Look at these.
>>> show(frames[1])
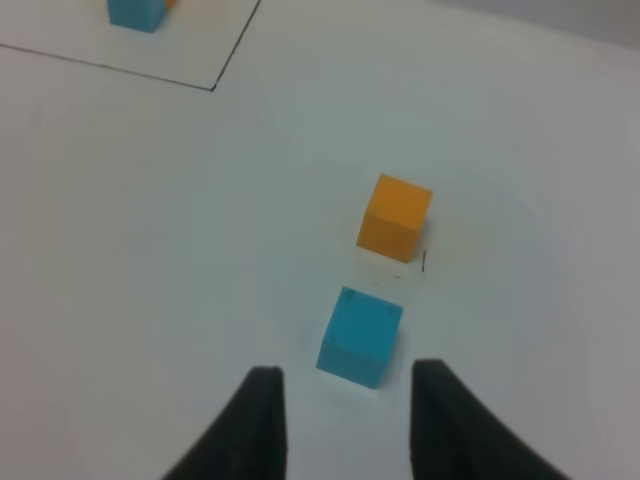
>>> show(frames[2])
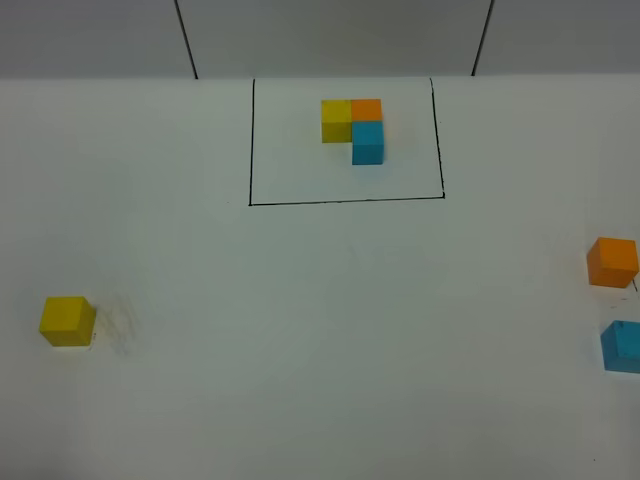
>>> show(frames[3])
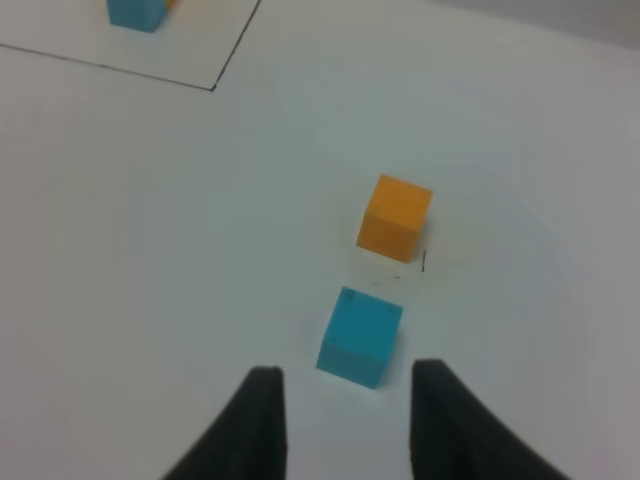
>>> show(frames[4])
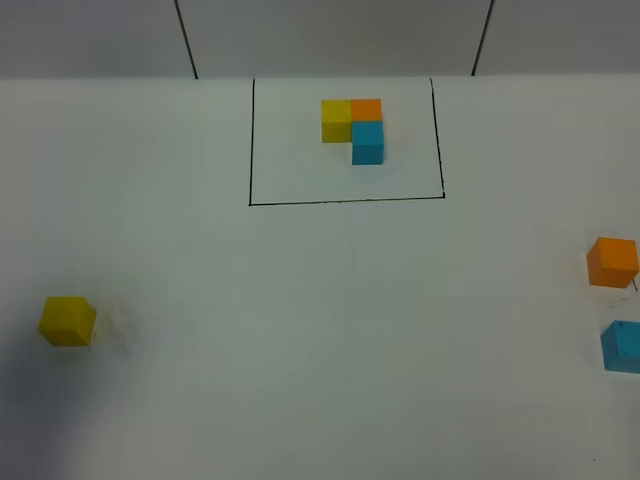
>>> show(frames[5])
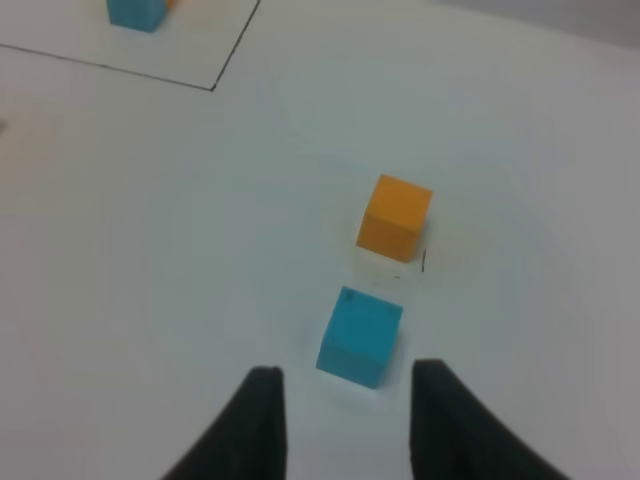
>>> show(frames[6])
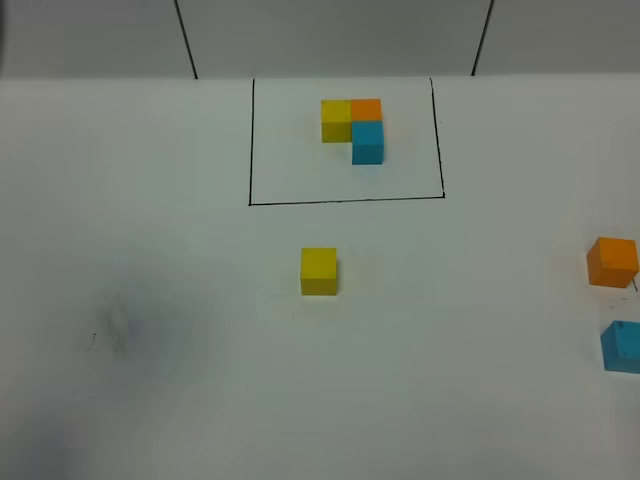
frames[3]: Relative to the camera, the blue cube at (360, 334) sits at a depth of 14.2 inches.
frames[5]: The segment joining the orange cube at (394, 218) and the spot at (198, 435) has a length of 7.4 inches.
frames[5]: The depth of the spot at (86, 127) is 19.1 inches.
